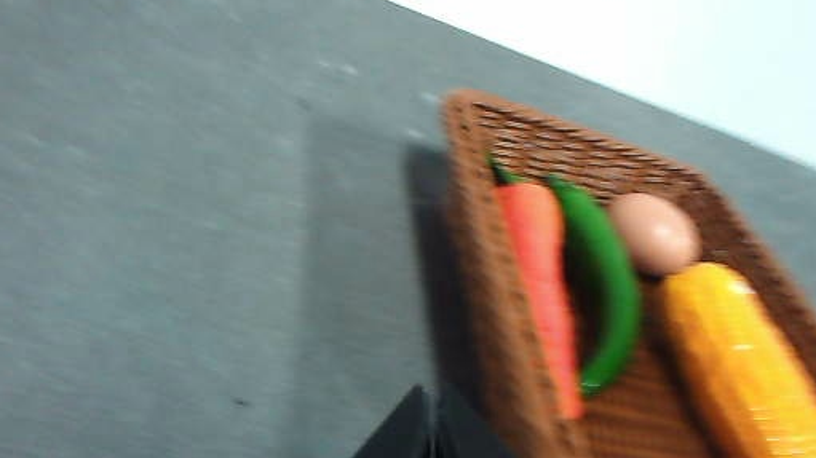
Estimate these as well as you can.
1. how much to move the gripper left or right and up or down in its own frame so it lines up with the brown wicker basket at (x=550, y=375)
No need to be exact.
right by 0.04 metres; down by 0.06 metres
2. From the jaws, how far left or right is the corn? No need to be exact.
right by 0.14 metres
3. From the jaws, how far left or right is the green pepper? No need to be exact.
right by 0.09 metres
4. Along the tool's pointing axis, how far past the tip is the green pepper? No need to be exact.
around 0.23 metres
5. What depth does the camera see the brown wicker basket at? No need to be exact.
around 0.24 metres
